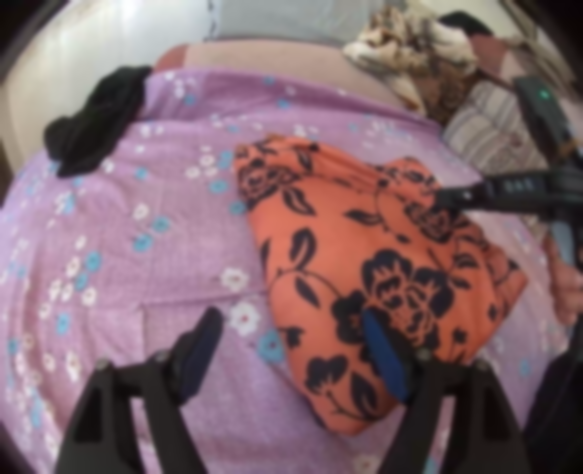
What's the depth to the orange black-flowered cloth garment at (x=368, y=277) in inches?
4.9
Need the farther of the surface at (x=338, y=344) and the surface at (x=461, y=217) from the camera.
surface at (x=461, y=217)
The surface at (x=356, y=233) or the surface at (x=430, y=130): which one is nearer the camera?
surface at (x=356, y=233)
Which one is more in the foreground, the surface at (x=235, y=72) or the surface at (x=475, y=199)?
surface at (x=475, y=199)
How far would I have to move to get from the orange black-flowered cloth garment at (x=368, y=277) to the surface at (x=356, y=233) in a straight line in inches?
1.2
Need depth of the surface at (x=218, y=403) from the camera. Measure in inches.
4.4
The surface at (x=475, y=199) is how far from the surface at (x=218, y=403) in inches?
10.2
